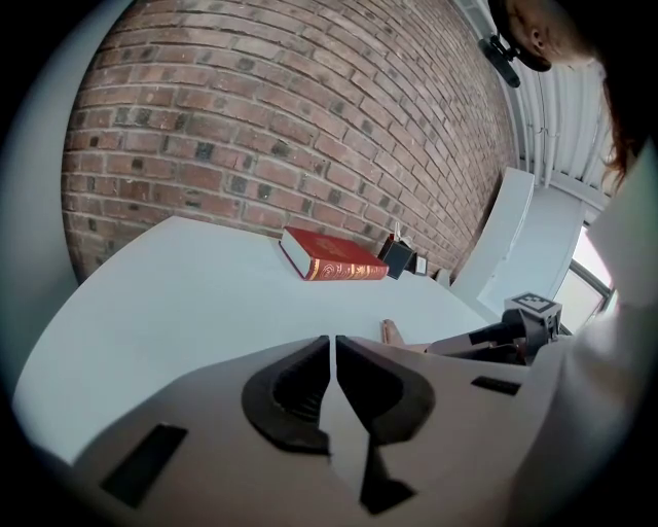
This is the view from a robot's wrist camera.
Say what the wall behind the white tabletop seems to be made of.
It seems to be made of brick.

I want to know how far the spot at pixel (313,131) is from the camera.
31.7 cm.

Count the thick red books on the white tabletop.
Just one.

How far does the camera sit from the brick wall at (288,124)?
28.8 cm.

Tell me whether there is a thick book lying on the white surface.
Yes, a thick red book is lying on it.

